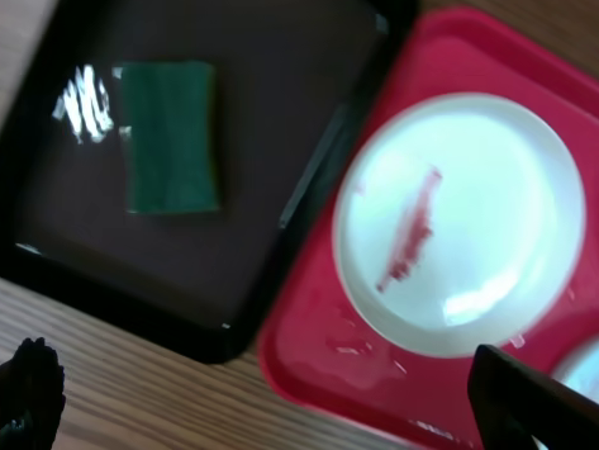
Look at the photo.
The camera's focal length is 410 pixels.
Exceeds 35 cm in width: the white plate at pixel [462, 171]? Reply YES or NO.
NO.
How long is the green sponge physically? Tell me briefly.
Estimated 8.9 cm.
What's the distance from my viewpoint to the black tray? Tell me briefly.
The black tray sits about 29.0 cm away.
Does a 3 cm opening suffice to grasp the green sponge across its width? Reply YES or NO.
NO.
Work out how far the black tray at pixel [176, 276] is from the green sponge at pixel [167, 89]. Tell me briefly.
12.6 cm or so.
